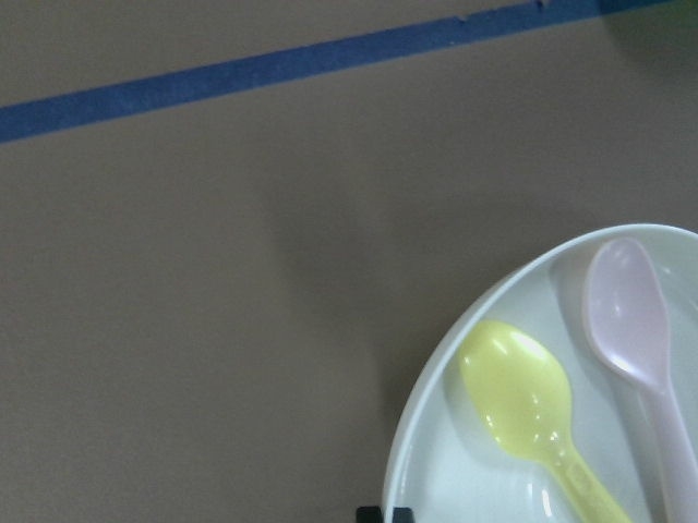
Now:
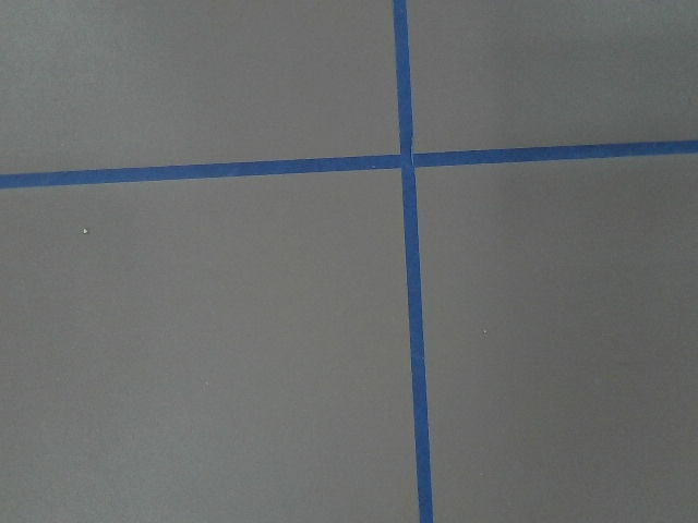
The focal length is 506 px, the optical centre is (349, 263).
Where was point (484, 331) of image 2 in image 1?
out of view
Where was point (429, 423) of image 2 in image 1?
out of view
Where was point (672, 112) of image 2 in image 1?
out of view
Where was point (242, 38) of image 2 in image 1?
out of view
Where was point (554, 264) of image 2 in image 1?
[157, 348]
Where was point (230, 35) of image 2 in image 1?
out of view
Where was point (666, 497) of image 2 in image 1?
out of view
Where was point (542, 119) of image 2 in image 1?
[39, 28]
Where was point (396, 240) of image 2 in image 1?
out of view
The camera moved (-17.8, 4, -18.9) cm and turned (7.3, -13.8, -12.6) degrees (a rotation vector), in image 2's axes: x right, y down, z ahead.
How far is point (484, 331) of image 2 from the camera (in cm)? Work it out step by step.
In image 1: out of view, so can't triangulate
Depth ≈ 36.7 cm
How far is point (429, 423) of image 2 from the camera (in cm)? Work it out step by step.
In image 1: out of view, so can't triangulate
Depth ≈ 36.8 cm
